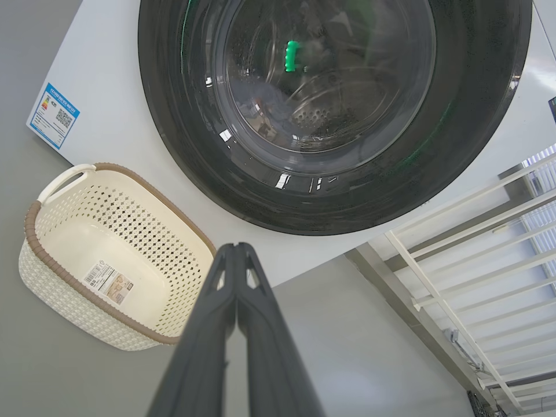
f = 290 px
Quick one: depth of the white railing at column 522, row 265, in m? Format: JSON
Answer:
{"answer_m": 1.526}
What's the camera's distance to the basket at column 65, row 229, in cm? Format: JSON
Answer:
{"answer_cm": 43.5}
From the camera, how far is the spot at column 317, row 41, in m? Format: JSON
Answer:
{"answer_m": 0.385}
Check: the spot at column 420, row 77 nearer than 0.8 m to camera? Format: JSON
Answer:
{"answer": true}
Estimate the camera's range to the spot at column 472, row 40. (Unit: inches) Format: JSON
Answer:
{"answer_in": 12.7}
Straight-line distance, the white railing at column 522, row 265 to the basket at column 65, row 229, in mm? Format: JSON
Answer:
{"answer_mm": 1927}
